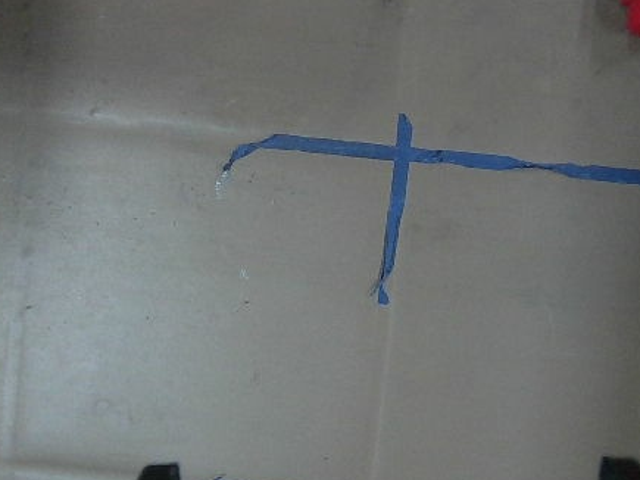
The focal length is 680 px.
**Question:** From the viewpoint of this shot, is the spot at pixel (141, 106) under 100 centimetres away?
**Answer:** yes

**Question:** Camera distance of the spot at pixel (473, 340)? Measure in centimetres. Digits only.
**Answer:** 46.5

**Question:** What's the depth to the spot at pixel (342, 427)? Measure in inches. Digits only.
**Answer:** 18.5

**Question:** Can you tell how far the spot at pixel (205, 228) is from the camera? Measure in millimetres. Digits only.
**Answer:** 463

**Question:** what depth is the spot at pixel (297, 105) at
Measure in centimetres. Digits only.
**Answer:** 45.5

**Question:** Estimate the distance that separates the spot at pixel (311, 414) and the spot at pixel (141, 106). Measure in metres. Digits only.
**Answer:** 0.237

